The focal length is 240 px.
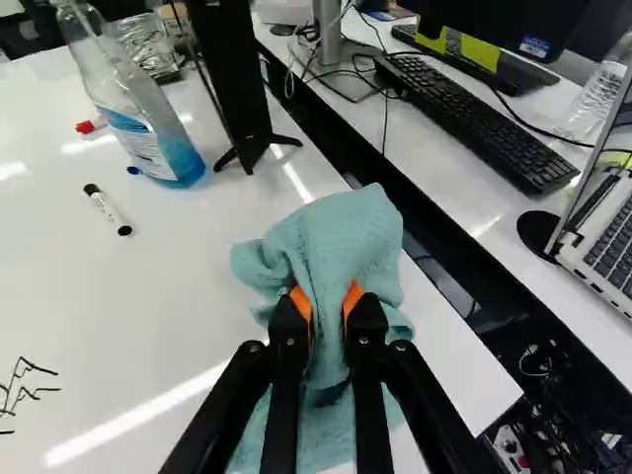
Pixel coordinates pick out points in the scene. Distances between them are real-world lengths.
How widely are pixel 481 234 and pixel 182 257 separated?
15.65 inches

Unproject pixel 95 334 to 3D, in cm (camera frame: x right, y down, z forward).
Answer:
(-24.9, 9.5, 25.0)

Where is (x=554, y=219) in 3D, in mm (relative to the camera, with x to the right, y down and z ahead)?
(330, -39, 335)

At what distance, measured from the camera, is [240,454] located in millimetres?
146

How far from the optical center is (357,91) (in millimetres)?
497

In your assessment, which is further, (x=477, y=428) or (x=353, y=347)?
(x=477, y=428)

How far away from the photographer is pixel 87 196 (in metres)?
0.352

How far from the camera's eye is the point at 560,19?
265 mm

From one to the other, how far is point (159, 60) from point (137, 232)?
0.481 metres

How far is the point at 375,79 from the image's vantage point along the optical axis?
0.521 meters

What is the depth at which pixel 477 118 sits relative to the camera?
1.373 ft

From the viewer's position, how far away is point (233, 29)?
0.700ft

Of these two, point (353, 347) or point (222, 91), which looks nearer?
point (353, 347)

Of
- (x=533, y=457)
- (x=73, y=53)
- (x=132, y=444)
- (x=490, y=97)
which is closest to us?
(x=132, y=444)

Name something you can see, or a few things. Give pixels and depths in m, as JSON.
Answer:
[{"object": "white table", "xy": [128, 326], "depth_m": 0.255}, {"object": "green towel", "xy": [341, 238], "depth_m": 0.141}]

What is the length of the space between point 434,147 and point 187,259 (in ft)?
1.407

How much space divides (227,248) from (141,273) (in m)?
0.104

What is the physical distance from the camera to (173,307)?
0.878 feet
